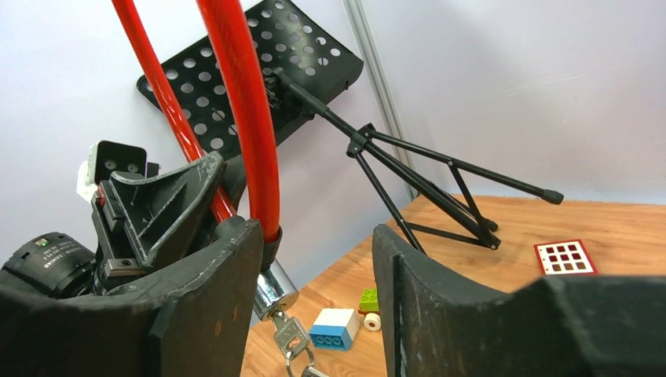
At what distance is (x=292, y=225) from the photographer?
796mm

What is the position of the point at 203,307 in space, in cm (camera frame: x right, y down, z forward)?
(-3.0, 2.9, 8.0)

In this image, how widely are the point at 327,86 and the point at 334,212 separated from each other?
0.315 metres

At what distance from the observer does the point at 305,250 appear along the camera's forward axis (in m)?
0.815

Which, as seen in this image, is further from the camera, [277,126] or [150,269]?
[277,126]

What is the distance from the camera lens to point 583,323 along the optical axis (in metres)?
0.031

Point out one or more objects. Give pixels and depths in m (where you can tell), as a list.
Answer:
- steel lock cylinder [270,290]: 0.173 m
- key [293,337]

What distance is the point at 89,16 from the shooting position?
57.6cm

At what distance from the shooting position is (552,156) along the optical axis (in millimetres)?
674

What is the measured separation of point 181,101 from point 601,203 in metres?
0.800

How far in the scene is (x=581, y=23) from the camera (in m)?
0.548

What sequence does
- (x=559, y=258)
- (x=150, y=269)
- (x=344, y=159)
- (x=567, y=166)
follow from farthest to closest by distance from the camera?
(x=344, y=159) → (x=567, y=166) → (x=559, y=258) → (x=150, y=269)

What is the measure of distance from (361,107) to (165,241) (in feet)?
2.508

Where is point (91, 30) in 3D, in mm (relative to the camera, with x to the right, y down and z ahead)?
(-413, -271, 578)

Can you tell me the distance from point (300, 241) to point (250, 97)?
27.53 inches

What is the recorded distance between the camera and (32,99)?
538 millimetres

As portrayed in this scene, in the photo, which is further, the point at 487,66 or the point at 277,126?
the point at 487,66

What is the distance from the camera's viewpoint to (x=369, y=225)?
0.916m
